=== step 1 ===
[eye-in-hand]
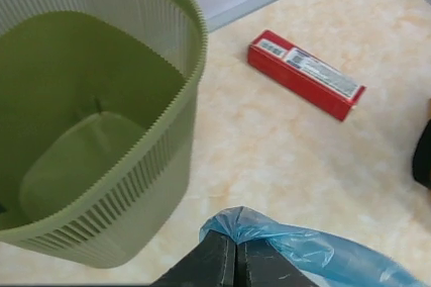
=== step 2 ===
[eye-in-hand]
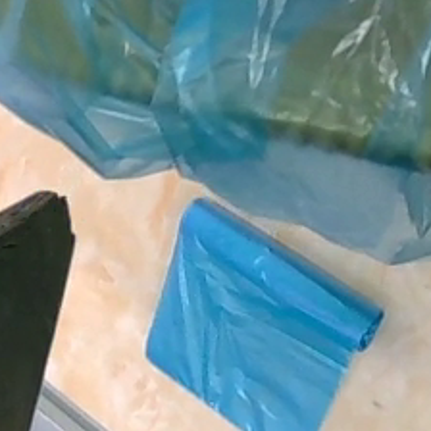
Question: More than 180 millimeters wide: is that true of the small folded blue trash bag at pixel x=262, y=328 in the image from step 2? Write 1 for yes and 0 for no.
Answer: 0

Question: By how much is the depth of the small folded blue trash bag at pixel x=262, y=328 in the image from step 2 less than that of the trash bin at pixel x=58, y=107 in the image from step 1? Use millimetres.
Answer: 137

